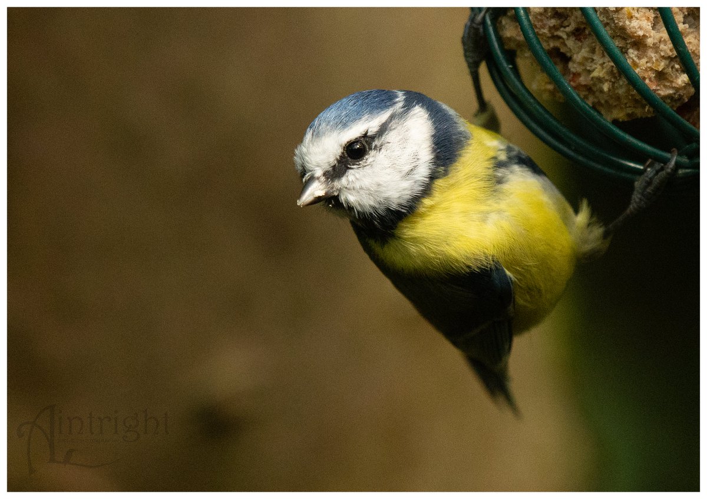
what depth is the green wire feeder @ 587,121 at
17.2 cm

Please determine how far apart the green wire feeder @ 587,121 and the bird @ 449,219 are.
3.5 cm

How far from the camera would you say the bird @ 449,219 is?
16.9 cm

